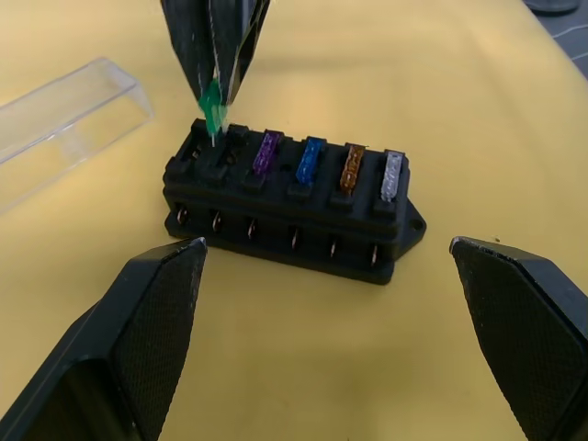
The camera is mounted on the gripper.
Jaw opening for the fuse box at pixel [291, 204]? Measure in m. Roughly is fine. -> About 0.05 m.
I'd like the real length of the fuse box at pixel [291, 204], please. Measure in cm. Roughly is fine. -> About 11 cm.
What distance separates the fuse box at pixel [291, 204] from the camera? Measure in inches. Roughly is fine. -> About 6 in.
